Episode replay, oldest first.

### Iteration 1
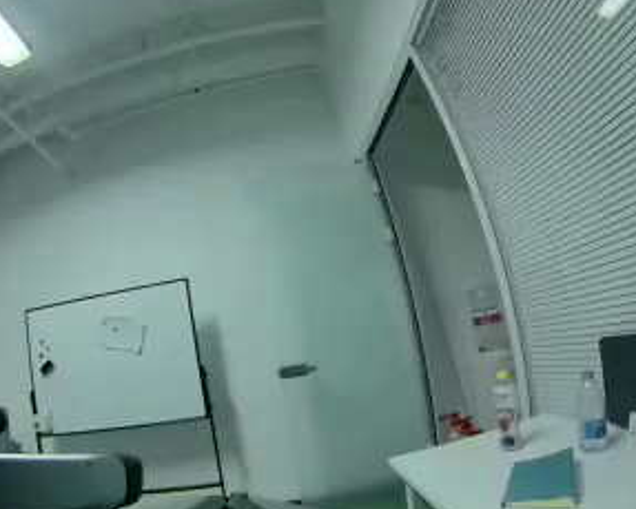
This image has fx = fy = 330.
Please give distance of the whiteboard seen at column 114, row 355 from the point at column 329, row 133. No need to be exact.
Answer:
2.3 m
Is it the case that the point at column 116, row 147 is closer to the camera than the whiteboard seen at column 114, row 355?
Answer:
No
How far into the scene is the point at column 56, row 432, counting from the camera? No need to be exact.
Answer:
1.5 m
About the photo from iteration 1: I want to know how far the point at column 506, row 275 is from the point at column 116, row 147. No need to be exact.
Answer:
2.8 m

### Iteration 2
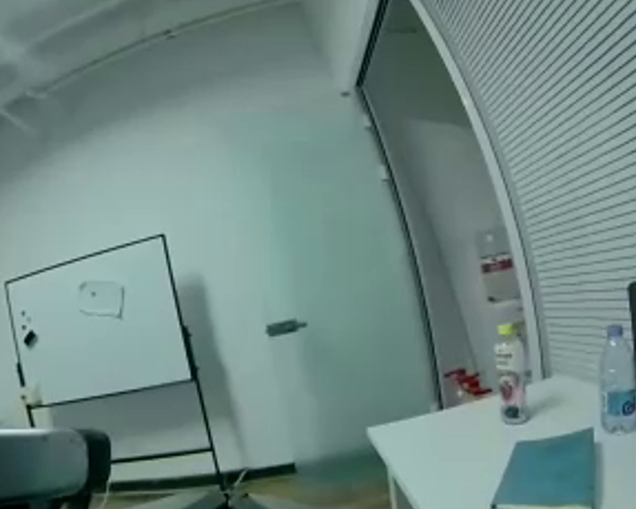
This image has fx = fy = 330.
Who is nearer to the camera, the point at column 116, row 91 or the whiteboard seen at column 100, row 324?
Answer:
The whiteboard seen at column 100, row 324
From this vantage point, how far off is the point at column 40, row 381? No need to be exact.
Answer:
1.5 m

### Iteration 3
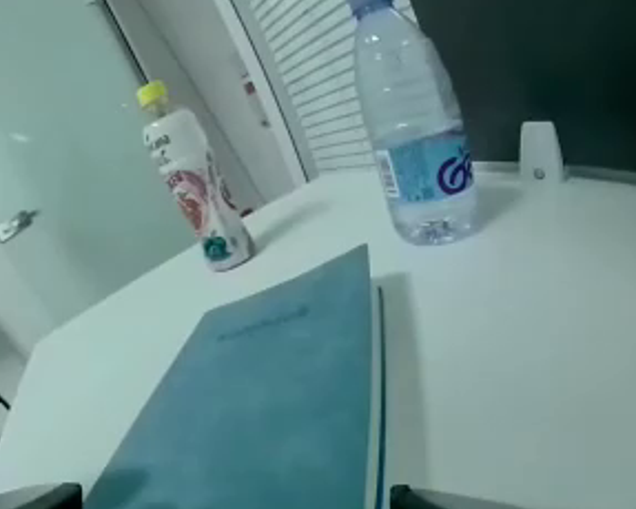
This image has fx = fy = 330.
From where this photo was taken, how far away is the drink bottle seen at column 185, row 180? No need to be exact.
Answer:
0.3 m
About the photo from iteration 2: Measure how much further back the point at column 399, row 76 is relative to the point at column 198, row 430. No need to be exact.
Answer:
0.7 m
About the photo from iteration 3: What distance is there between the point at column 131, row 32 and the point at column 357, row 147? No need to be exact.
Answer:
1.4 m
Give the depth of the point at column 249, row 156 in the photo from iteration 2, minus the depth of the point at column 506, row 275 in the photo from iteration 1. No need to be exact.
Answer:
0.8 m
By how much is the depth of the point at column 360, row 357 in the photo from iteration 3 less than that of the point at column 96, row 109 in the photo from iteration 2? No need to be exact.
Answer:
2.0 m
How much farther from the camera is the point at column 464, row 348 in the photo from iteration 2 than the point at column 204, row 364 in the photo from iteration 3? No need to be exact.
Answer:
2.0 m
